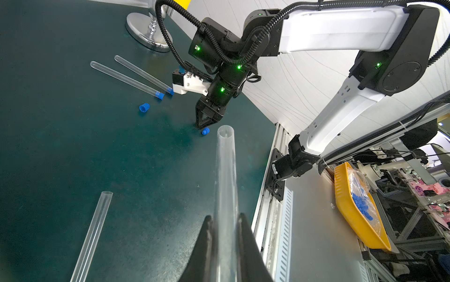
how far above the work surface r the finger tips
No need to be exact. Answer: The drop is 22 cm.
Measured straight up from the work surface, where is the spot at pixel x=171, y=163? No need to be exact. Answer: It's 0 cm up.
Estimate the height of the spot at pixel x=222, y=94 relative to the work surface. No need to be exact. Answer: Its height is 14 cm.
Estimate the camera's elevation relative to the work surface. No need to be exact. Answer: The camera is at 31 cm.
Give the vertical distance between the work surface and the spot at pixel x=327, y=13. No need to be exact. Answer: Its height is 34 cm.
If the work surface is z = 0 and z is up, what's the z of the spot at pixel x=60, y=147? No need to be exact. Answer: Its height is 0 cm.
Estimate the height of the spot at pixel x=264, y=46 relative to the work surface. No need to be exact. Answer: It's 26 cm up.
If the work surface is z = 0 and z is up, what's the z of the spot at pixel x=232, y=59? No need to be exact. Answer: Its height is 21 cm.
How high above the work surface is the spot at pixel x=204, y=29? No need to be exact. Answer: Its height is 22 cm.
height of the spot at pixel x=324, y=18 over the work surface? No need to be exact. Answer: It's 33 cm up.
